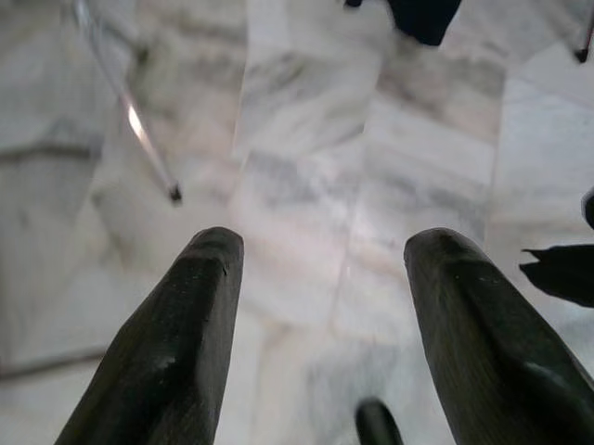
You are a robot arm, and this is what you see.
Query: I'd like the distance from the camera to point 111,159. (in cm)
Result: 83.5 centimeters
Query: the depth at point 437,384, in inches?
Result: 3.2 inches
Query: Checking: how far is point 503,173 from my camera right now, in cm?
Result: 82.8 centimeters
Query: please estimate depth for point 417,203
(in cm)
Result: 80.2 centimeters
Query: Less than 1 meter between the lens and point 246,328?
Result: yes
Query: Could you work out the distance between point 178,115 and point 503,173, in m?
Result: 0.736 meters
